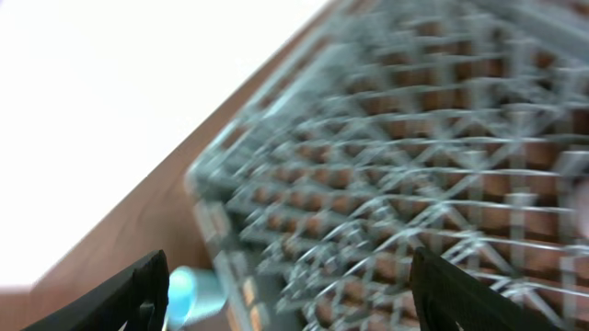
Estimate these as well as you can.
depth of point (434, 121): 15.0 inches
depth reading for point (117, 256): 29.1 inches
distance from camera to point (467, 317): 2.6 inches
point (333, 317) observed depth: 15.5 inches
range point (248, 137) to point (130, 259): 18.0 inches
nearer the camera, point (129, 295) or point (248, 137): point (129, 295)
